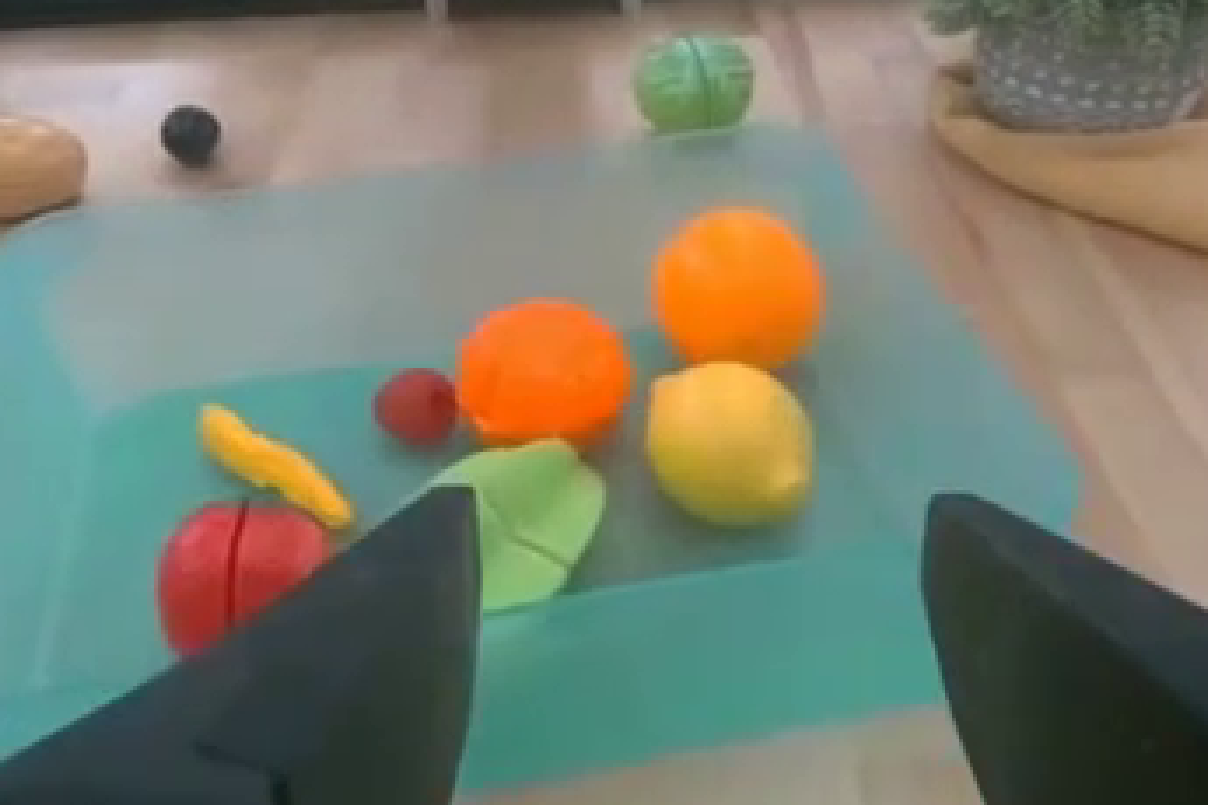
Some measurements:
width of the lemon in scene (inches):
1.7
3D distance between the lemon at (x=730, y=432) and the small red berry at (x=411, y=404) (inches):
4.1
